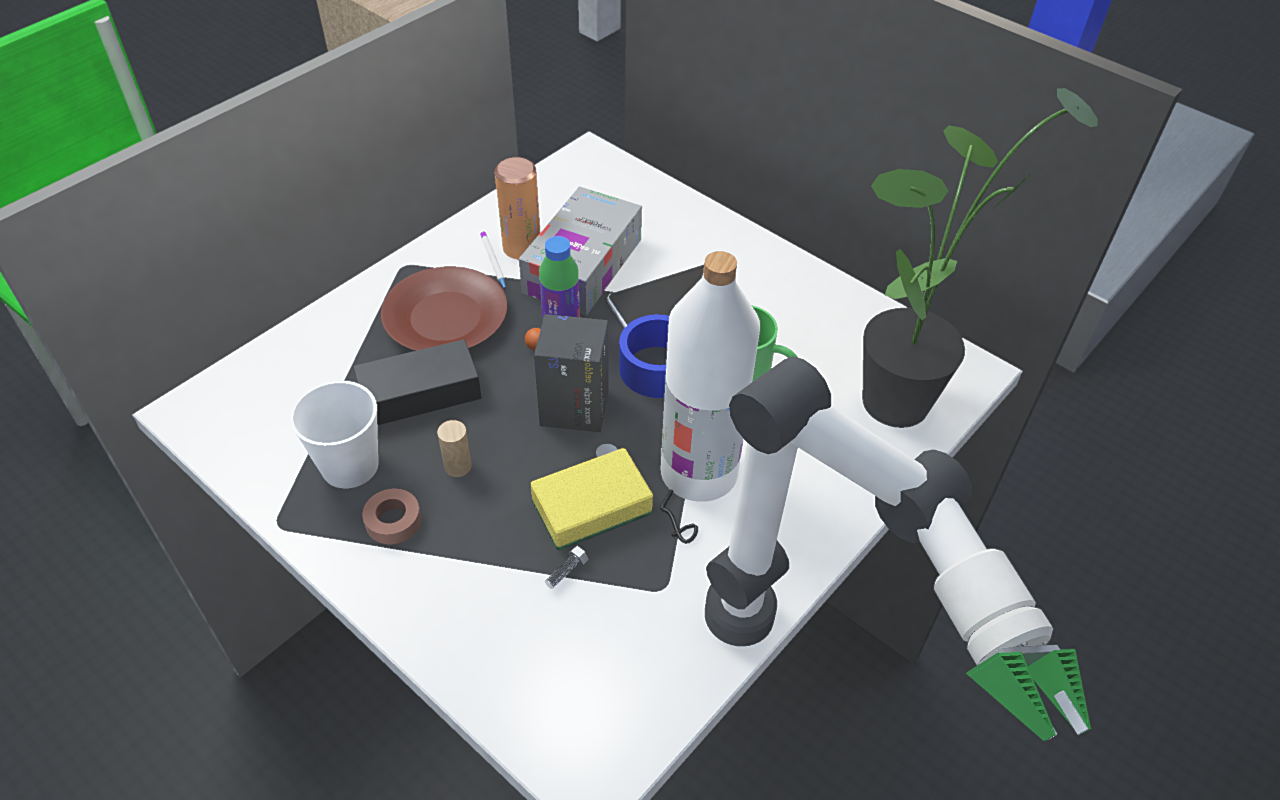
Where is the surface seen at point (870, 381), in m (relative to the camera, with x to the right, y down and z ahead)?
(0.263, -0.021, 1.200)

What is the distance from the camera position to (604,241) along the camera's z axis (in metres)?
1.351

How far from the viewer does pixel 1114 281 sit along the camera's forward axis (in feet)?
7.879

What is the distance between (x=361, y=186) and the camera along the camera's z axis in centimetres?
156.2

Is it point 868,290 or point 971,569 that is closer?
point 971,569

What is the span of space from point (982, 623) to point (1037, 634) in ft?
0.127

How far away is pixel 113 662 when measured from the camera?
199.1 cm

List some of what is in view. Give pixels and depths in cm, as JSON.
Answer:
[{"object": "box", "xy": [592, 240], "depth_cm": 135.2}, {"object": "bottle", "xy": [707, 382], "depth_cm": 101.1}]

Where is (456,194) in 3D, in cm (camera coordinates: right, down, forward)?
(-30.3, -33.9, 173.3)

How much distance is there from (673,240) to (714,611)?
1.964 feet

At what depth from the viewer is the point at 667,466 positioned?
45.12 inches

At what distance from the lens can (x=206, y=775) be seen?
6.080ft

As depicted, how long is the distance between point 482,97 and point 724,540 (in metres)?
0.892

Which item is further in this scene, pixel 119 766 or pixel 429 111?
pixel 119 766

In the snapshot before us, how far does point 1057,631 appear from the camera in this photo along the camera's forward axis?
2.074 m

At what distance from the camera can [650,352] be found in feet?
4.286

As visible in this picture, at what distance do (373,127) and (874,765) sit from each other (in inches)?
54.18

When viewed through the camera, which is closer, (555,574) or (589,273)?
(555,574)
